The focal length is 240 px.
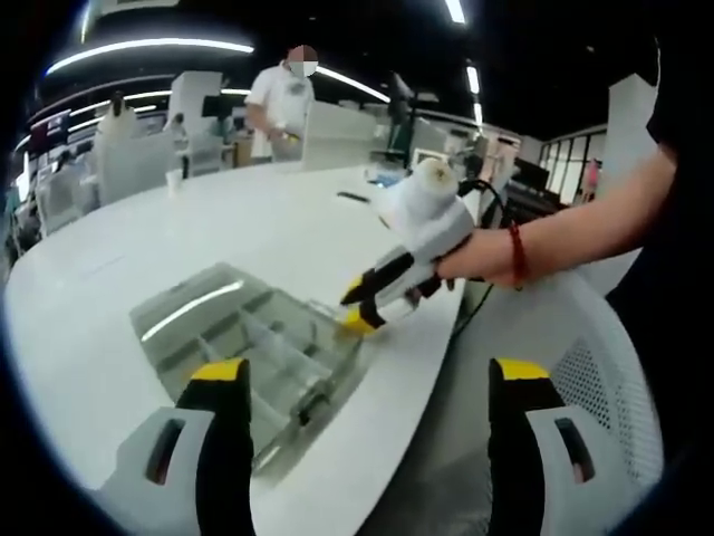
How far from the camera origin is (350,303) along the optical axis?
0.975ft

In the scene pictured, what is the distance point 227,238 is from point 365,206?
0.419 m

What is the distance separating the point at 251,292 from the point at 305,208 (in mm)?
399

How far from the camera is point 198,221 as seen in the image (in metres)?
0.460

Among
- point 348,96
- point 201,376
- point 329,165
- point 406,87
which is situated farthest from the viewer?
point 348,96

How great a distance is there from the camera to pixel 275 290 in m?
0.247

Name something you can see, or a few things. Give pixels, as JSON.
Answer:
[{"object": "white mesh chair", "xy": [597, 357]}, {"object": "curved white table", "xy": [134, 246]}]

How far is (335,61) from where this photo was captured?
3496 mm

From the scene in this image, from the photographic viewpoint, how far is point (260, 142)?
4.309 feet

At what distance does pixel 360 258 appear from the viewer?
0.428m

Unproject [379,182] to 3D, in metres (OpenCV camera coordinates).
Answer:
(0.058, -0.355, 1.041)

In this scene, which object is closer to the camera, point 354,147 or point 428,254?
point 428,254

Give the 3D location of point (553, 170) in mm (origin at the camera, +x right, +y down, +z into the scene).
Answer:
(4187, -2023, 3802)

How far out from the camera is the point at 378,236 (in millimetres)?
527

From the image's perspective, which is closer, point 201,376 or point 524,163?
point 201,376

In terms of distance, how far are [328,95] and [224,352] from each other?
525.8 cm

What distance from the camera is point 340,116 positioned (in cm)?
113.6

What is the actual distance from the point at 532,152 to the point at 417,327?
6.198 m
